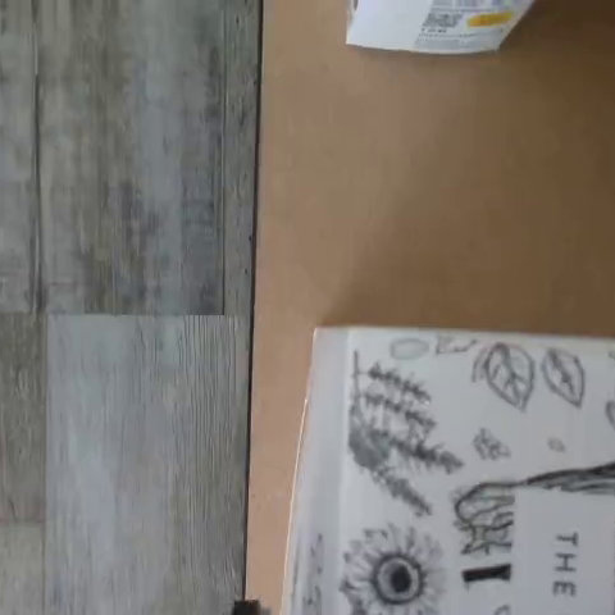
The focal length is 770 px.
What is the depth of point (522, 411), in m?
0.11
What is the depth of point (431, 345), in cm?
11.2
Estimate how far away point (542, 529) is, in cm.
10.9
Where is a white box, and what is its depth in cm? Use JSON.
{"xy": [428, 26], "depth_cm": 26.6}
